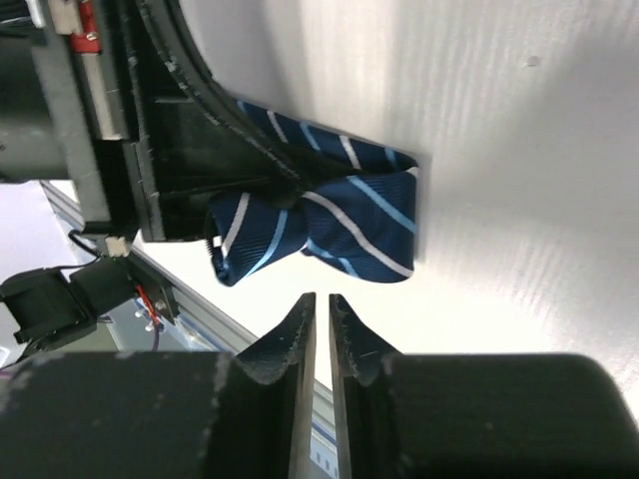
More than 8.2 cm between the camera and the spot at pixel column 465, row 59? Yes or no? Yes
